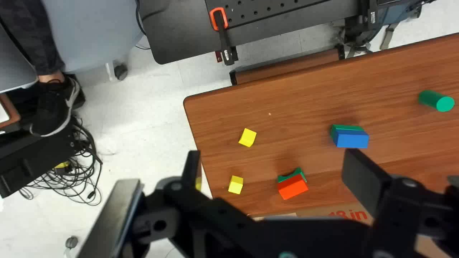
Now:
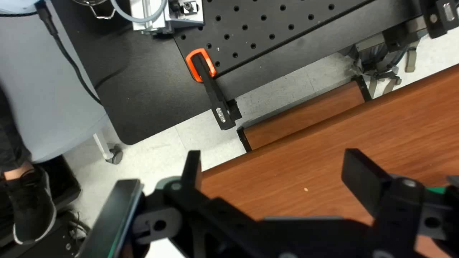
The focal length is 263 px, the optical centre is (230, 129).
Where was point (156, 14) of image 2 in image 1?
out of view
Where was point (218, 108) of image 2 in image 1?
[225, 50]
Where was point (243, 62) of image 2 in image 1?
[247, 22]
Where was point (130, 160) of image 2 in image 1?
[132, 82]
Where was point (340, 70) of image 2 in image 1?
[327, 37]
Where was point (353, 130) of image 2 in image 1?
[307, 82]
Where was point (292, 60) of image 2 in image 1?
[279, 27]
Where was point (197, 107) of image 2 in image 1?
[210, 47]
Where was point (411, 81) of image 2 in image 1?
hidden
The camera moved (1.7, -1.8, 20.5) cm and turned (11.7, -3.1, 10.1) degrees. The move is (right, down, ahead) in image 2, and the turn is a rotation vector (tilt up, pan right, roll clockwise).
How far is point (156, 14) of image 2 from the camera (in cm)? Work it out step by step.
In image 1: out of view, so can't triangulate
Depth by eye ≈ 32.0 cm
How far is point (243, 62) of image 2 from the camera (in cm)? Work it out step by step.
In image 1: (247, 22)
Lens distortion: small
With the camera's turn undone = (247, 22) rotated by (-11.7, 3.1, -10.1) degrees = (246, 78)
Parallax in y = 78 - 62 = 16 px
Pixels from centre = 78 - 129 = -51 px
Depth = (focal length × move down - pixels from centre × move ahead) / parallax = (263 × (-1.8) - (-51) × 20.5) / 16 = (-473.4 - (-1045.5)) / 16 = 572.1 / 16 = 35.8 cm
